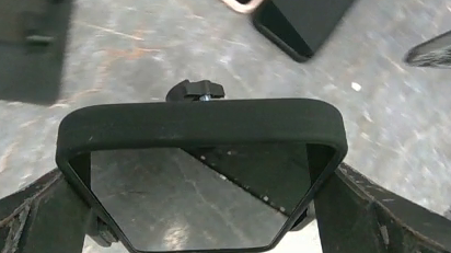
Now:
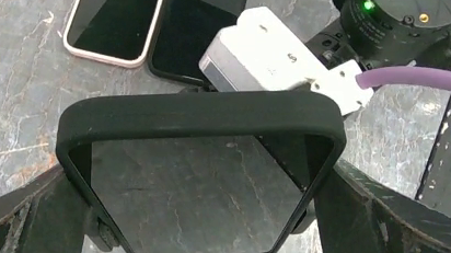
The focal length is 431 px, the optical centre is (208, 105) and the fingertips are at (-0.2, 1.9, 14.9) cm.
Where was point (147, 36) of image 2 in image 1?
out of view
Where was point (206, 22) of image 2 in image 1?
[314, 2]
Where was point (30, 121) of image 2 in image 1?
[134, 13]
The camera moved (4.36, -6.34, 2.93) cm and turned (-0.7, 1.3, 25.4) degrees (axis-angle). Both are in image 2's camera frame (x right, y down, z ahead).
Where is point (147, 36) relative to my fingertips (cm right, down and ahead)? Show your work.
In image 1: out of view, so can't triangulate
Estimated depth: about 38.9 cm
Right of the camera = (x - centre x) * depth / focal length = (147 - 208) * 38.9 / 431 = -5.5 cm
Down from the camera = (y - centre y) * depth / focal length = (36 - 105) * 38.9 / 431 = -6.2 cm
From the fingertips = (right, down, depth) - fingertips = (-5.5, -6.2, 38.9) - (-0.2, 1.9, 14.9) = (-5.3, -8.1, 24.0) cm
Is that point where the fingertips would close? no
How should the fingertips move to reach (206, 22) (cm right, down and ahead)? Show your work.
In image 1: (314, 2)
Lens distortion: small
With the camera's turn undone = (314, 2) rotated by (0.7, -1.3, -25.4) degrees = (249, -36)
Shift in y = -36 - 22 = -58 px
Pixels from centre = -36 - 105 = -141 px
Depth = (focal length * move down - pixels from centre * move ahead) / shift = (431 * (-6.34) - (-141) * 2.93) / (-58) = (-2732.54 - (-413.13)) / (-58) = -2319.41 / (-58) = 40.0 cm
Right of the camera = (x - centre x) * depth / focal length = (206 - 208) * 40.0 / 431 = -0.2 cm
Down from the camera = (y - centre y) * depth / focal length = (22 - 105) * 40.0 / 431 = -7.7 cm
From the fingertips = (right, down, depth) - fingertips = (-0.2, -7.7, 40.0) - (-0.2, 1.9, 14.9) = (0.0, -9.6, 25.1) cm
Is that point where the fingertips would close? no
